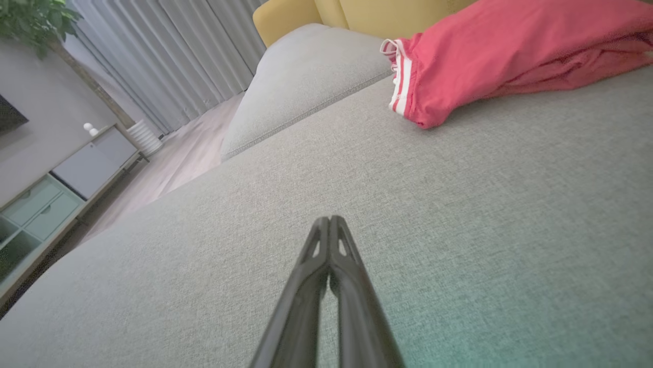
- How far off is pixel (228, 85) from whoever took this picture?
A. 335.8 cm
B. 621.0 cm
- A
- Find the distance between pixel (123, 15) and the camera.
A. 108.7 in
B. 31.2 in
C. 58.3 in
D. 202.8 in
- A
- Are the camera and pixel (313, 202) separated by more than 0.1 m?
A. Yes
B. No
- A
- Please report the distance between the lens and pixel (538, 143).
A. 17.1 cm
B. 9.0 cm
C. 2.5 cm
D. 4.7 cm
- A
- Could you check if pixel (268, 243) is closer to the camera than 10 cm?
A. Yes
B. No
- B
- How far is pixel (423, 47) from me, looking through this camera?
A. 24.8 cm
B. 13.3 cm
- A
